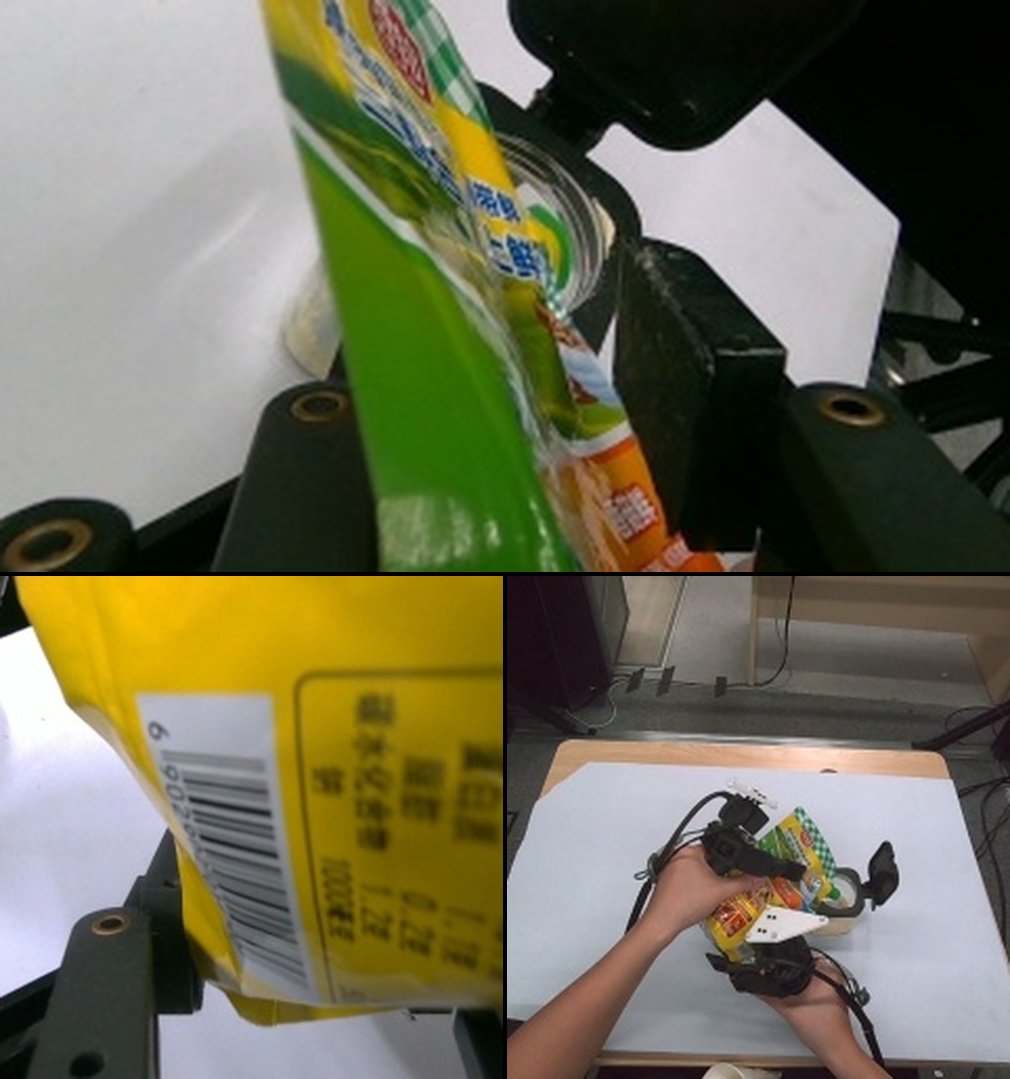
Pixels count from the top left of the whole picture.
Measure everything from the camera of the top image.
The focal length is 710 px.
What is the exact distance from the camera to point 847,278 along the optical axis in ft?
1.274

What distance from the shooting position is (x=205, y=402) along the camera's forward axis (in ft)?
0.693

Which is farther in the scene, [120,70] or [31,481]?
[120,70]

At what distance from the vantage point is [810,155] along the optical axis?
1.370 ft

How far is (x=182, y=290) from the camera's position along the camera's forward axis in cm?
22.1

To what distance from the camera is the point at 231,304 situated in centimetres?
22.7

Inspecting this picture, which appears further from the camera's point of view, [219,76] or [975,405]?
[975,405]

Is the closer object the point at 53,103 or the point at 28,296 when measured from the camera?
the point at 28,296

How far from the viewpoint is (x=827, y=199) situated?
1.343 feet

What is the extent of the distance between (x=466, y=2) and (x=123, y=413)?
0.780 ft

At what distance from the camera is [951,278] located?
1.365 meters

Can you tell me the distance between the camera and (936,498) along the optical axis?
0.063 metres

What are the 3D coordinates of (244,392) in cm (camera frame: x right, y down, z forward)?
(-8.1, 3.3, 21.8)

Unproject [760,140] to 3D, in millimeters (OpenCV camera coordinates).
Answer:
(141, -81, 401)

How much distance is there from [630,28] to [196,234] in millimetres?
150

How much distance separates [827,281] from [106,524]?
1.244 ft

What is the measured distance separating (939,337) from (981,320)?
0.153 m
